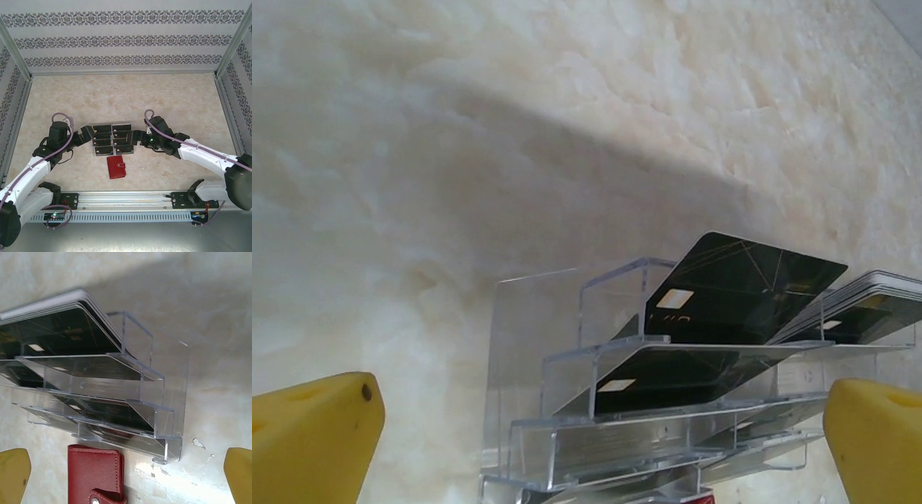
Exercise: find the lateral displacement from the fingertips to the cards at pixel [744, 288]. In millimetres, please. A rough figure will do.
46 right

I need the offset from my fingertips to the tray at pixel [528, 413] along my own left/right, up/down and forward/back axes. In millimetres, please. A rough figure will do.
34 left, 88 down, 75 forward

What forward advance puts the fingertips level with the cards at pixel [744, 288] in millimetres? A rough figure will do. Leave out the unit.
55

